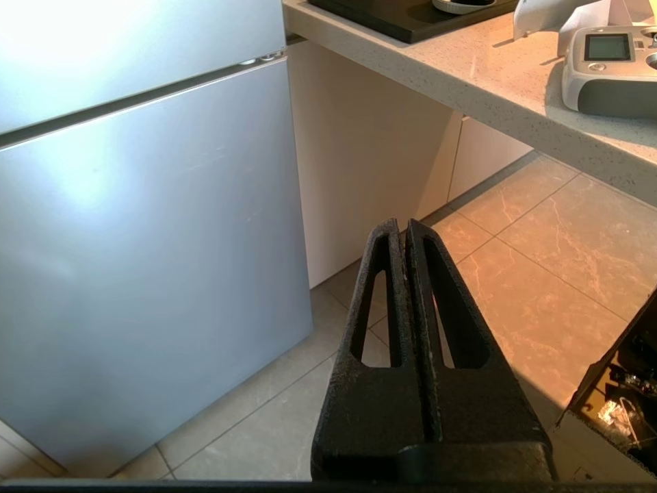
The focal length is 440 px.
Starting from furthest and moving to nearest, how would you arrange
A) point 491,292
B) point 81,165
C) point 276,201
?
1. point 491,292
2. point 276,201
3. point 81,165

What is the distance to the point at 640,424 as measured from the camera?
3.276ft

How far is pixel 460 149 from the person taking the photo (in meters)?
1.350

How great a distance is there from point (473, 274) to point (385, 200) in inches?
15.60

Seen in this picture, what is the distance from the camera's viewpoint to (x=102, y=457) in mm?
963

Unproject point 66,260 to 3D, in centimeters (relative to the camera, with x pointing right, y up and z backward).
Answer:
(-37.8, -2.0, -67.0)

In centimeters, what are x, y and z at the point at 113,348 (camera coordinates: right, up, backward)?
(-37.8, -18.1, -81.2)

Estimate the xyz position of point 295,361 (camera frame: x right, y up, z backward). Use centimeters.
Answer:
(-8.7, -31.4, -121.2)

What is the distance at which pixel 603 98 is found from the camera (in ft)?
1.393

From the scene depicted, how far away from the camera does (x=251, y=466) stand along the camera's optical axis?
1.024 meters

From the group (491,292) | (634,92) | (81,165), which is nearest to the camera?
(634,92)

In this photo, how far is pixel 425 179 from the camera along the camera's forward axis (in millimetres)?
1320

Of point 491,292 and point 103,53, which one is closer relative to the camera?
point 103,53

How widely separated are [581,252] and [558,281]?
17.0cm

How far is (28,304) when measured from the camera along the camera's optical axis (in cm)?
67.9

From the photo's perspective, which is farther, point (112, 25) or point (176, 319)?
point (176, 319)

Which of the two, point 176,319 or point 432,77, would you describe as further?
point 176,319

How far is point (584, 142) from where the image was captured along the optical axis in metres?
0.427

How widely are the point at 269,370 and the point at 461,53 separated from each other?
0.921m

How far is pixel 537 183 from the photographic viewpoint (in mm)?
1673

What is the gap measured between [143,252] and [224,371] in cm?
43.3

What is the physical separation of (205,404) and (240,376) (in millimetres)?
101

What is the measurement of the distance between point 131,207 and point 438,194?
982 mm
